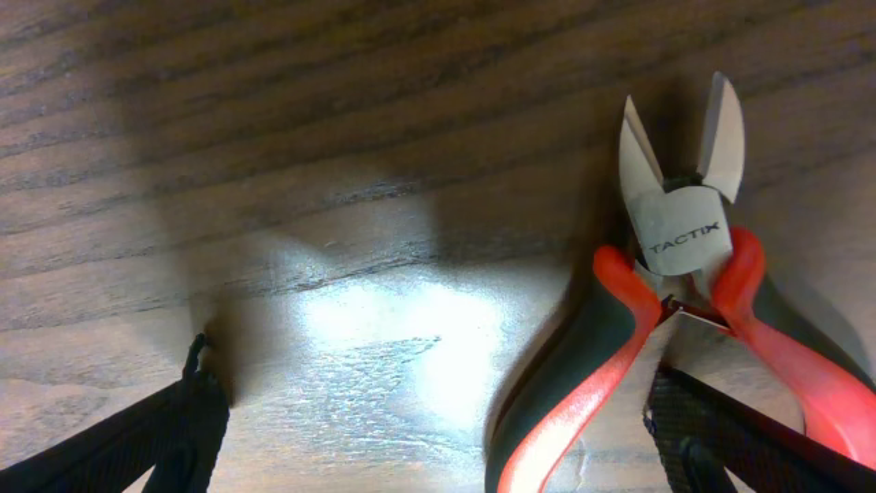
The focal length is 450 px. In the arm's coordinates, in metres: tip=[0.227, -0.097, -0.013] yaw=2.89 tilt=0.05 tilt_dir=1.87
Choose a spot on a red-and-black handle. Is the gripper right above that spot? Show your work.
Red-and-black handle: at (564, 395)
Where the gripper would land: (432, 399)
Error right in the picture: about 0.023 m
Error up in the picture: about 0.013 m
Picture right, in the arm's axes = (cos(yaw), sin(yaw)) = (cos(2.89), sin(2.89)) = (-0.969, 0.249)
Picture up, in the arm's axes = (-sin(yaw), cos(yaw)) = (-0.249, -0.969)
Move = error right * picture right + error up * picture up = 0.023 * (-0.969, 0.249) + 0.013 * (-0.249, -0.969) = (-0.026, -0.007) m
New position = tip + move = (0.227, -0.097) + (-0.026, -0.007) = (0.201, -0.104) m
Distance to move = sqrt((-0.026)^2 + (-0.007)^2) = 0.027 m
Lined up (within 0.02 m)? 0.027 >= 0.02, so no
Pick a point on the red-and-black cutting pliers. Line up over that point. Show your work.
Red-and-black cutting pliers: at (706, 251)
Where the gripper would land: (432, 399)
Error right in the picture: about 0.042 m
Error up in the picture: about 0.043 m
Picture right, in the arm's axes = (cos(yaw), sin(yaw)) = (cos(2.89), sin(2.89)) = (-0.969, 0.249)
Picture up, in the arm's axes = (-sin(yaw), cos(yaw)) = (-0.249, -0.969)
Move = error right * picture right + error up * picture up = 0.042 * (-0.969, 0.249) + 0.043 * (-0.249, -0.969) = (-0.051, -0.031) m
New position = tip + move = (0.227, -0.097) + (-0.051, -0.031) = (0.176, -0.128) m
Distance to move = sqrt((-0.051)^2 + (-0.031)^2) = 0.060 m
Already lined up (within 0.02 m)? 0.060 >= 0.02, so no
